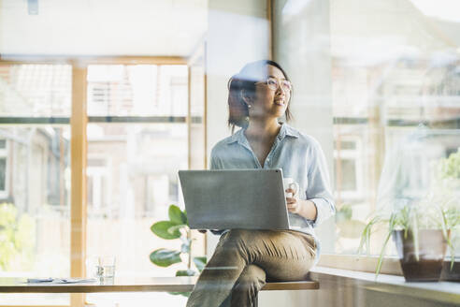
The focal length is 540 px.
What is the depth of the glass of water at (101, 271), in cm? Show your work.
Edge pixels: (86, 269), (116, 269)
True size ~ 11.7 cm
Apparent size = 116 - 86 = 30 px
Distance from the camera = focal length * true size / apparent size = 540 * 11.7 / 30 = 210.6 cm
